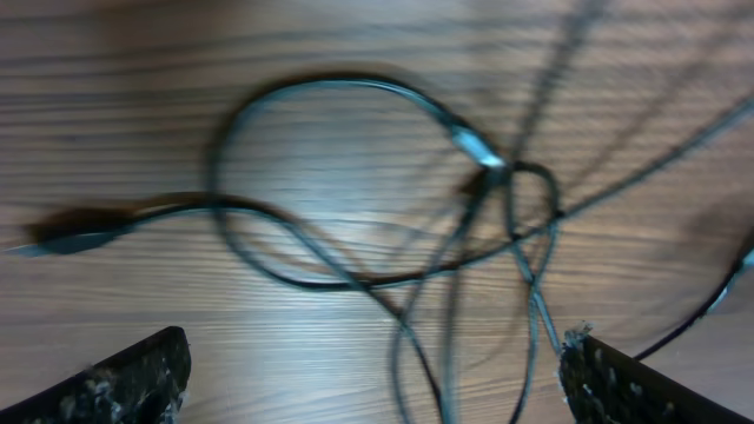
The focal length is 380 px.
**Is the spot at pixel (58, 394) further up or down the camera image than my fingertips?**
down

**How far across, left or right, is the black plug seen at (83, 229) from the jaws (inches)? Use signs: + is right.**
-5

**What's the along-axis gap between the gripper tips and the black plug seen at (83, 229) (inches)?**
3

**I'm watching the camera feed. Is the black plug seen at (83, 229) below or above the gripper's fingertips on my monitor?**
above

